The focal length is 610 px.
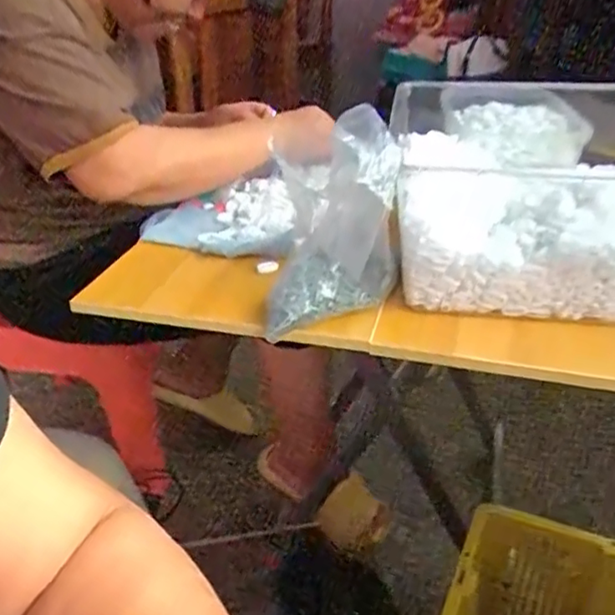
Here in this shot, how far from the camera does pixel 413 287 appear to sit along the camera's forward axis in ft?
1.771

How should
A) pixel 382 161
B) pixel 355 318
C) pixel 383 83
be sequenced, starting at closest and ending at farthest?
pixel 382 161 → pixel 355 318 → pixel 383 83

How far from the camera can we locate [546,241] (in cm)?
50.8

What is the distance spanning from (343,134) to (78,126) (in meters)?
0.352

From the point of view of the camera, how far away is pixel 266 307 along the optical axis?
0.559 m

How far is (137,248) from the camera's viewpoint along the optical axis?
0.704 meters

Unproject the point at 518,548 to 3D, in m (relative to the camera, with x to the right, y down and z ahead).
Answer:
(0.242, 0.276, 0.696)

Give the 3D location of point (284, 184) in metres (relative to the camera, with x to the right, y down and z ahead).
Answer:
(-0.029, -0.153, 0.756)

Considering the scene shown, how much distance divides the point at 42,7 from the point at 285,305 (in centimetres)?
46.5

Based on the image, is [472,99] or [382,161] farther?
[472,99]

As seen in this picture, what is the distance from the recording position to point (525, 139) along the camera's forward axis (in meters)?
0.686

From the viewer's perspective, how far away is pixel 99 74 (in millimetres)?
709

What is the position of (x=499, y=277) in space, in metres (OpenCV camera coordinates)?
(0.161, -0.026, 0.512)

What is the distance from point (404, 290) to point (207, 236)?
255 mm

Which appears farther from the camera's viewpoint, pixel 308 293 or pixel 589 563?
pixel 589 563

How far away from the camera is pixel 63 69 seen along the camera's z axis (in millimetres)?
684

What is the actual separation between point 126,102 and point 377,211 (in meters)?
0.422

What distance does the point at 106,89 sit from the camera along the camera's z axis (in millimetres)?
708

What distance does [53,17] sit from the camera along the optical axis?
2.283ft

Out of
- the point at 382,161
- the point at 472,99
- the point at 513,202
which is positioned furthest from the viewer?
the point at 472,99

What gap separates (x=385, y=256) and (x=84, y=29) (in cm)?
48.1

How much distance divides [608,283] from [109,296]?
534mm

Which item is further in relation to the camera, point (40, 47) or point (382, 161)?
point (40, 47)
